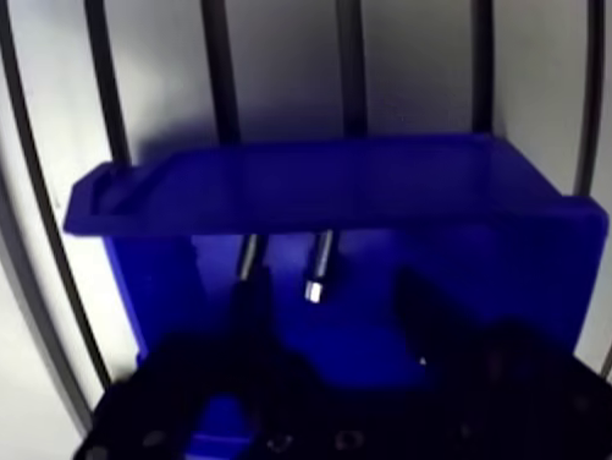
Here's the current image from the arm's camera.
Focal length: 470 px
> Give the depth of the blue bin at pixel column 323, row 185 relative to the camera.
13.3 cm
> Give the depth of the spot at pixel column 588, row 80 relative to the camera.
16.4 cm
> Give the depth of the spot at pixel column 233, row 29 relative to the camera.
16.3 cm
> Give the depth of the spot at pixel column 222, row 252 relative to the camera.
20.4 cm
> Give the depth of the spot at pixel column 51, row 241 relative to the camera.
21.7 cm
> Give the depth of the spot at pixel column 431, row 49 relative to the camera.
16.0 cm
